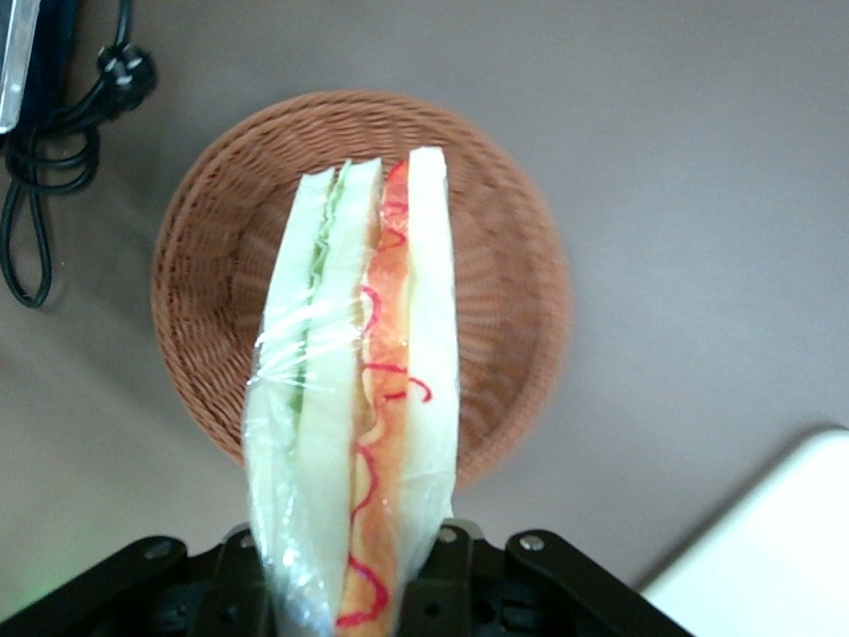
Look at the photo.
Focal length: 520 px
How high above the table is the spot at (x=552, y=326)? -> 0.060 metres.
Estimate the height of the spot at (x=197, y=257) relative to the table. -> 0.036 metres.
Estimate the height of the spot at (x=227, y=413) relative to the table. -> 0.044 metres.
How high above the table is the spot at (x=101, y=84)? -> 0.018 metres.
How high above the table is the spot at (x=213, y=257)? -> 0.024 metres.
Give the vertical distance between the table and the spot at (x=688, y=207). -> 0.000 metres.
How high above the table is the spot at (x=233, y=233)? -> 0.017 metres.
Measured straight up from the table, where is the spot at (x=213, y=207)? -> 0.039 metres.
